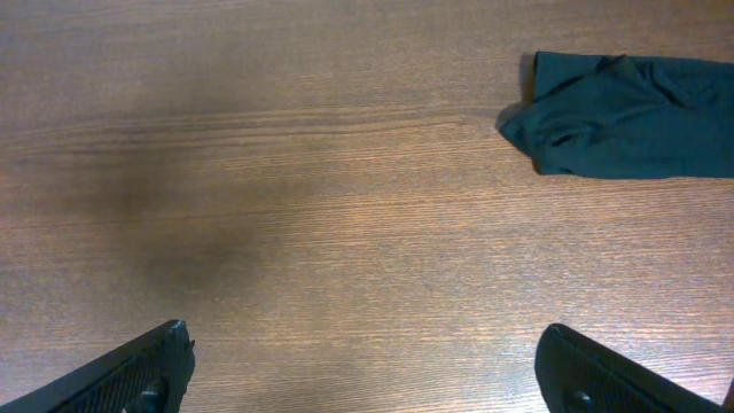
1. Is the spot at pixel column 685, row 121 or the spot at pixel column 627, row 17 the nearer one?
spot at pixel column 685, row 121
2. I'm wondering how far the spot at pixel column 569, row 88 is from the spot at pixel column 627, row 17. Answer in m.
0.136
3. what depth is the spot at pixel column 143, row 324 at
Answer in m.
0.295
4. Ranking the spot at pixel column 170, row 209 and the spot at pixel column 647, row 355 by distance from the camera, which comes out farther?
spot at pixel column 170, row 209
